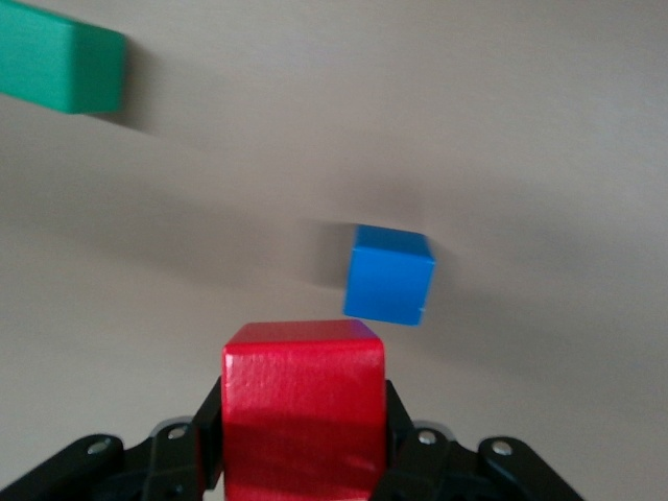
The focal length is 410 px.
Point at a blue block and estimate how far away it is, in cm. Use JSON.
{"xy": [389, 275], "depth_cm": 24.8}
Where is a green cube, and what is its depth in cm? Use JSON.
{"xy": [57, 67], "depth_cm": 21.1}
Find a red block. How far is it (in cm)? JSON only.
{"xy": [304, 402], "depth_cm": 12.5}
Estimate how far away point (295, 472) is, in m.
0.125
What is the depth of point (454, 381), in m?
0.322
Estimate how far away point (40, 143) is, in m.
0.277
